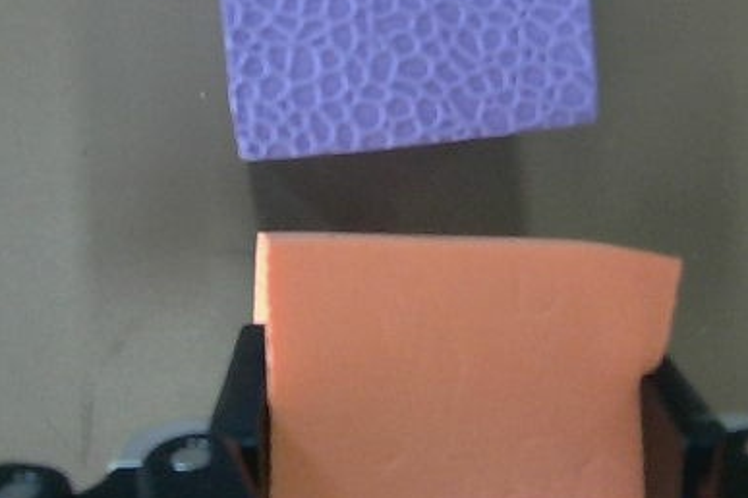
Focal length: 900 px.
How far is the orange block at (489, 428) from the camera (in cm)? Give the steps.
Real size ≈ 5.3 cm
Edge pixels: (271, 423), (638, 433)
Size in the image = √((638 − 271)² + (433 − 423)²) = 367 px
Distance from the camera = focal length × real size / size in the image = 900 × 5.3 / 367 = 13.0 cm
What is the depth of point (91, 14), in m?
0.198
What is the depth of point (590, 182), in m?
0.213
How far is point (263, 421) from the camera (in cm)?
12.8
